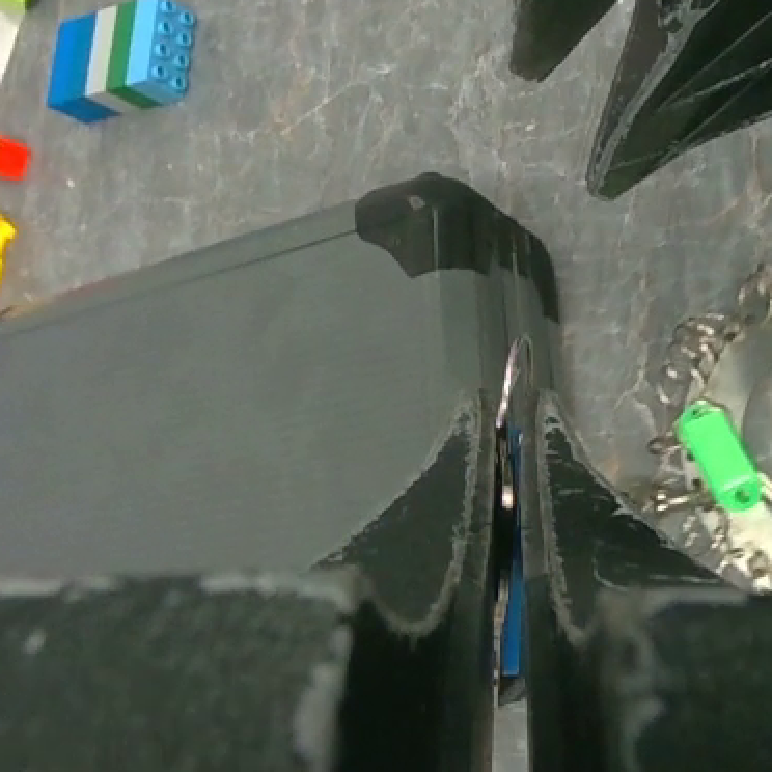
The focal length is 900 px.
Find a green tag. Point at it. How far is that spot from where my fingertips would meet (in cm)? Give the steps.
Where the fingertips would meet: pixel (510, 412), depth ≈ 14.9 cm
Green tag: pixel (706, 432), depth ≈ 38.0 cm
Ahead = object depth − fingertip depth = 38.0 − 14.9 = 23.1 cm
Right of the fingertips ≈ 8.0 cm
Down from the fingertips ≈ 3.8 cm
Distance = √(ahead² + right² + down²) = √(23.1² + 8.0² + 3.8²) = 24.7 cm
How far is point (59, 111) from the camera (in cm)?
61.2
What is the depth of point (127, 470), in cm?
40.0
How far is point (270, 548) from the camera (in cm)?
35.3
